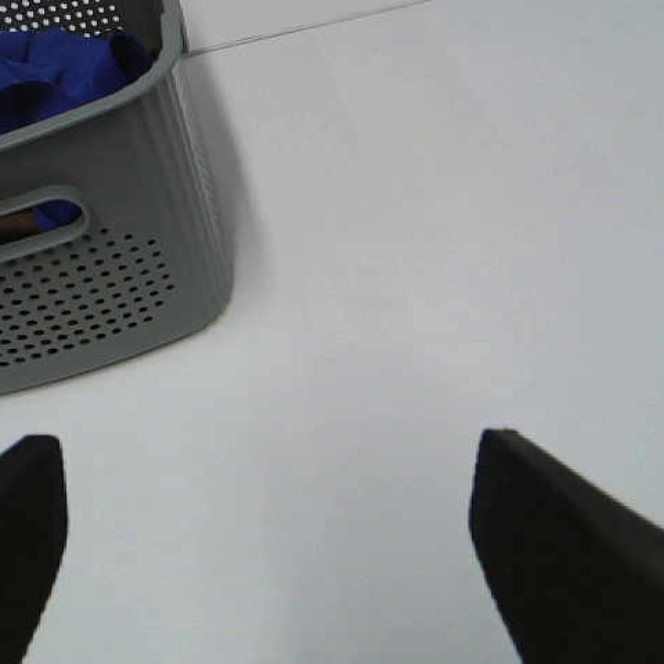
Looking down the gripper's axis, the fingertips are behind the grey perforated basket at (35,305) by 26.2 cm.
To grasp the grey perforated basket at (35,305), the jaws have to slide left.
